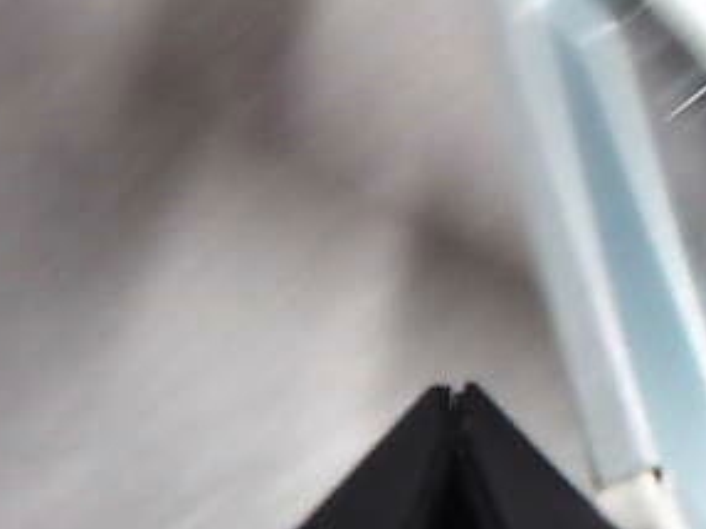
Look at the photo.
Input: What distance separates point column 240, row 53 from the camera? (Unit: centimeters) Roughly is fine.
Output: Somewhere near 21 cm.
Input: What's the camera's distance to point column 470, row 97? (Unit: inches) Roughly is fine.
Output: 10 in or so.
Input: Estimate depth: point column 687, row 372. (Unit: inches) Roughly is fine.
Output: The camera is 11 in from point column 687, row 372.
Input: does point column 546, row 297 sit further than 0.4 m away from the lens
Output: No.
